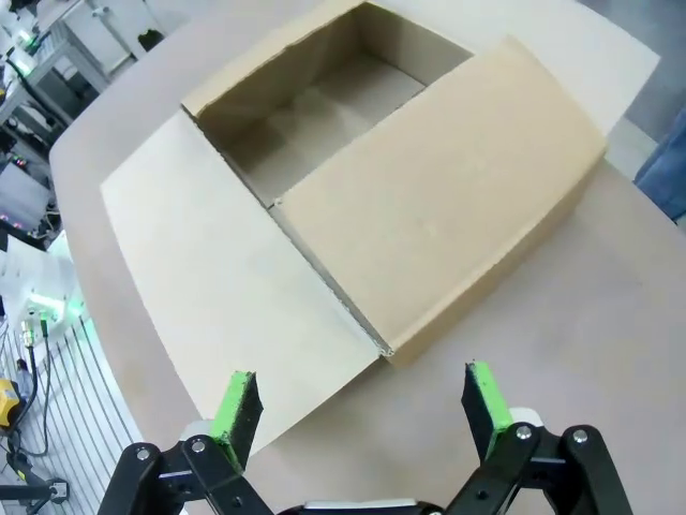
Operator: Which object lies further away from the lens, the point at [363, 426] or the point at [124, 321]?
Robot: Depth comparison of the point at [363, 426] and the point at [124, 321]: the farther is the point at [124, 321].
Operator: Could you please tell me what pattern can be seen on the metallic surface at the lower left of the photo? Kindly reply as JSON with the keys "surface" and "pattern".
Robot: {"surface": "metallic surface at the lower left", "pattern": "parallel lines"}
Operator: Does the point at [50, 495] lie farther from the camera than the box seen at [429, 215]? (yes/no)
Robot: yes
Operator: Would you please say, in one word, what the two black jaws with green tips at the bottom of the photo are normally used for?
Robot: Gripping
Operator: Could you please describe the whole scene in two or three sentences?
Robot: An open, empty-looking cardboard box with its flaps spread out sits on a pale, rounded table. Two black gripper fingers with green tips reach in from the bottom edge. Cables and other equipment are visible on the left, and a bit of blue fabric shows at the right edge.
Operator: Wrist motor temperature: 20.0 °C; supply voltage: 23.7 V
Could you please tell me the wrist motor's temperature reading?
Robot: It is 20.0 °C.
